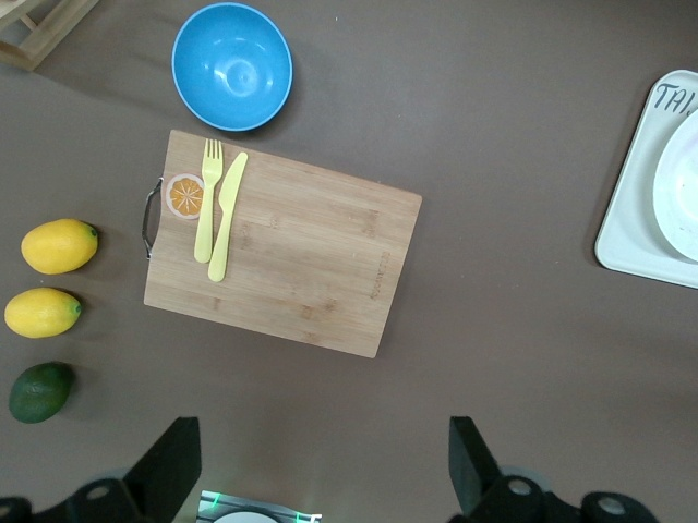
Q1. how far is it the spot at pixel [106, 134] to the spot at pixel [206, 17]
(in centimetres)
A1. 19.9 cm

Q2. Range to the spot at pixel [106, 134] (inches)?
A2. 21.1 in

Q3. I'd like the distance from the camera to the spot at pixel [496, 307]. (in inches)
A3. 23.8 in

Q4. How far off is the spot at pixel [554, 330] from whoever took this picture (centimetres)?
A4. 61.3 cm

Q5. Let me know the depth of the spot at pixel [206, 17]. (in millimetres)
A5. 468 mm

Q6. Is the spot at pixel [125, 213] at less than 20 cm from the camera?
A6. no

